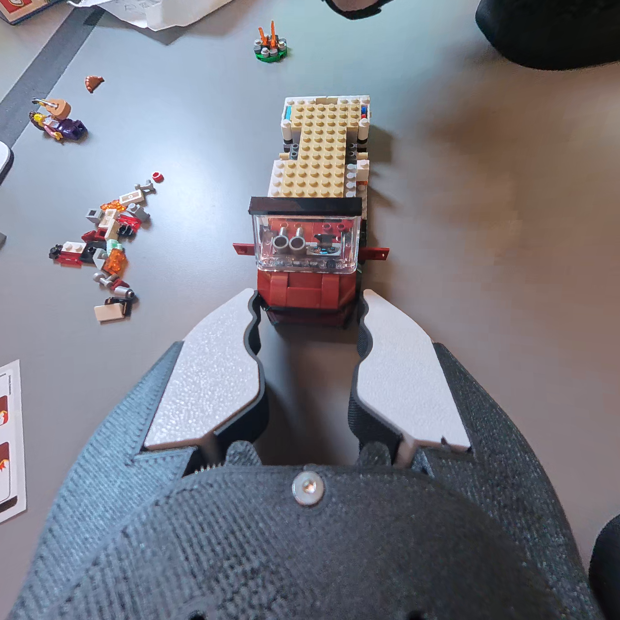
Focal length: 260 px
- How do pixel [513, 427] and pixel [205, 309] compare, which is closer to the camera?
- That's pixel [513, 427].
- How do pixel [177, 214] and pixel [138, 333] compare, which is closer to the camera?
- That's pixel [138, 333].
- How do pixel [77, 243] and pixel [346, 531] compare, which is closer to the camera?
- That's pixel [346, 531].
